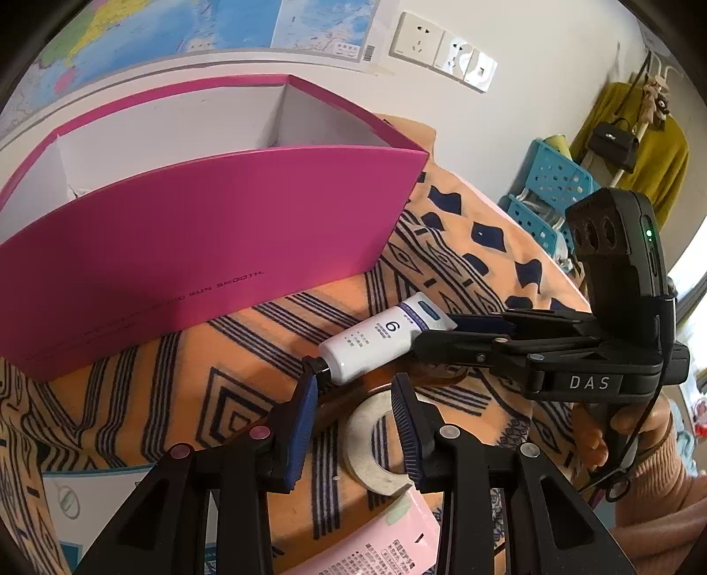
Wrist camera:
**how far apart the point at column 410, row 82 and the point at column 545, row 343
Report lengths in centimetres.**
44.5 centimeters

**From the camera, how far is the point at column 401, row 473, in centimetres?**
12.8 centimeters

**Depth estimate for the point at column 208, row 175, please. Report lengths in centimetres.**
8.4 centimeters

**Let me know the depth of the point at column 545, row 343. Report lengths in centimetres.**
10.9 centimeters

